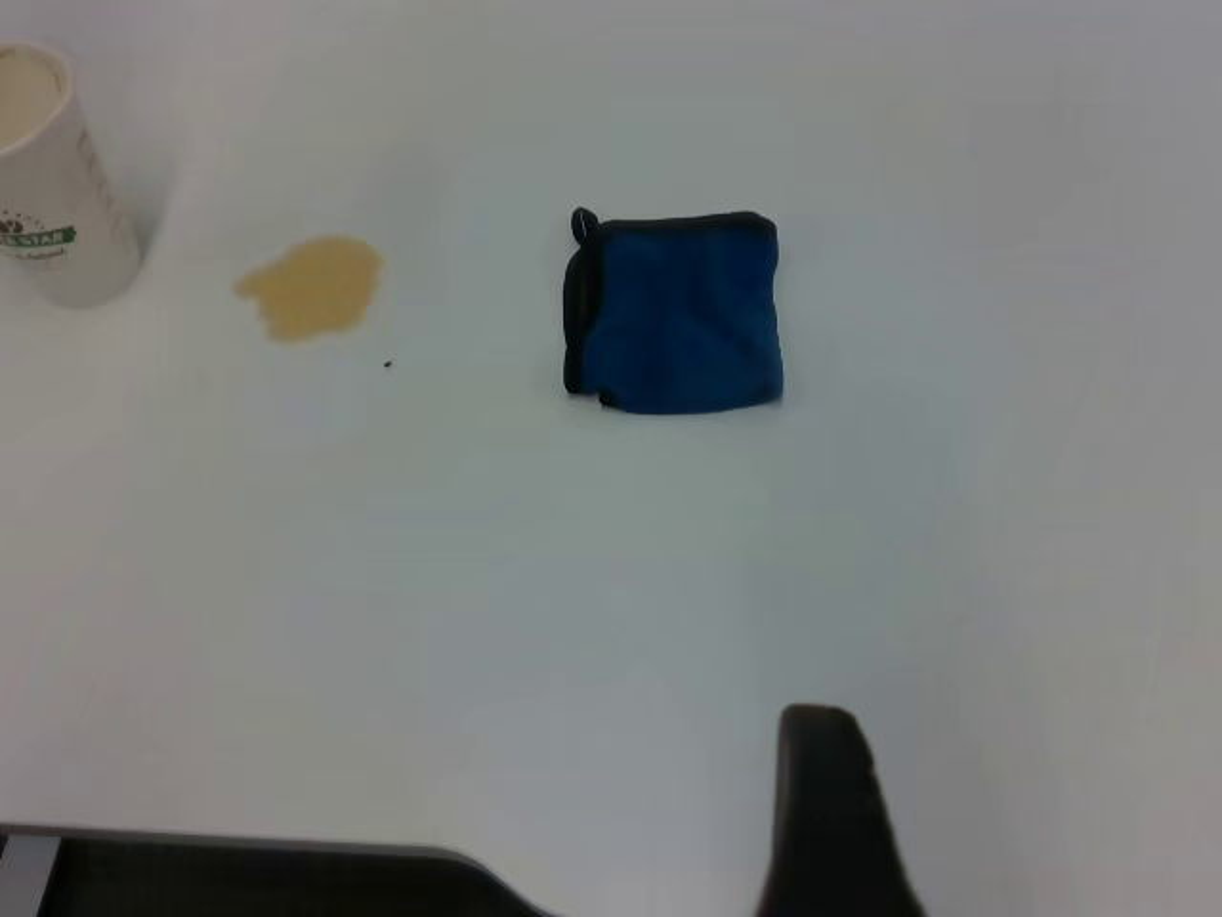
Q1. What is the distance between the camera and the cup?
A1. approximately 551 mm

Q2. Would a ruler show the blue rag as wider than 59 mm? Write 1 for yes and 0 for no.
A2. 1

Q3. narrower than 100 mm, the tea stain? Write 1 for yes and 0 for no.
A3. 1

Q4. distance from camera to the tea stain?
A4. approximately 640 mm

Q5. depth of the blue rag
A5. approximately 594 mm

